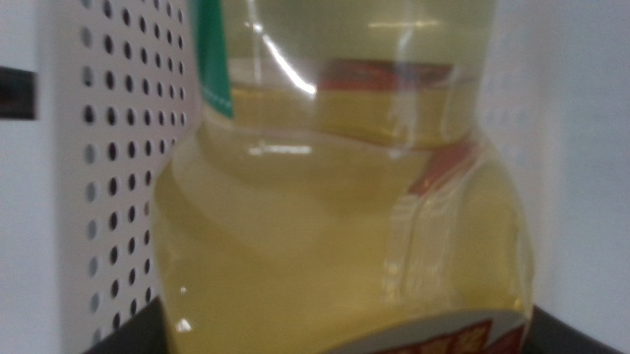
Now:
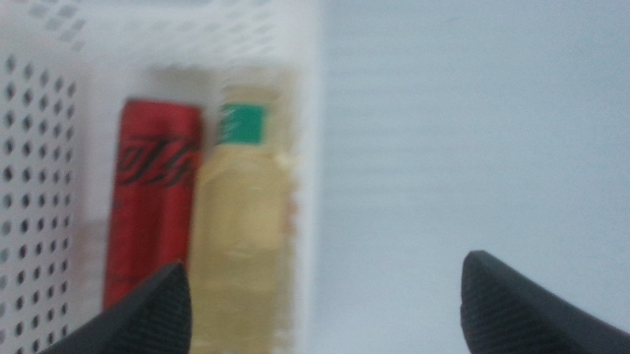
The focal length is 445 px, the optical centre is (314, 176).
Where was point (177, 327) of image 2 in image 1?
on the gripper
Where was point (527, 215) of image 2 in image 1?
out of view
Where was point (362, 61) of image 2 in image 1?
out of view
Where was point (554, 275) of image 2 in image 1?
out of view
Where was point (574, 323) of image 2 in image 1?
on the gripper
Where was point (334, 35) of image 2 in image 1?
out of view
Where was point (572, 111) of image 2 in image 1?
out of view
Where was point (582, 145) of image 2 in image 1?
out of view
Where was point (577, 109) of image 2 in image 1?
out of view
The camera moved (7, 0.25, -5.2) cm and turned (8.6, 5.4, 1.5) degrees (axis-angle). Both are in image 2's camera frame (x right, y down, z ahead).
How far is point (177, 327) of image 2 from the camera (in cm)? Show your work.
Same point in image 1: it moves with the camera, so can't triangulate
Depth ≈ 10.8 cm
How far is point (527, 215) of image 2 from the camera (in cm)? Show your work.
Same point in image 1: out of view, so can't triangulate
Depth ≈ 36.1 cm
